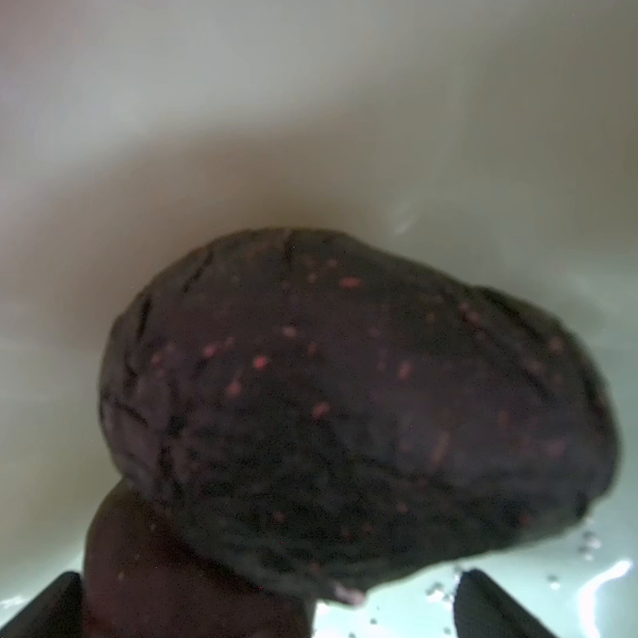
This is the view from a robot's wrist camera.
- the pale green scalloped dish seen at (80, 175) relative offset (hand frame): left 3.1 cm, up 8.4 cm, forward 1.3 cm
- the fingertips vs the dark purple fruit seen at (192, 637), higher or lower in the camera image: higher
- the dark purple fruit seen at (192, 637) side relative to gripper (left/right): left
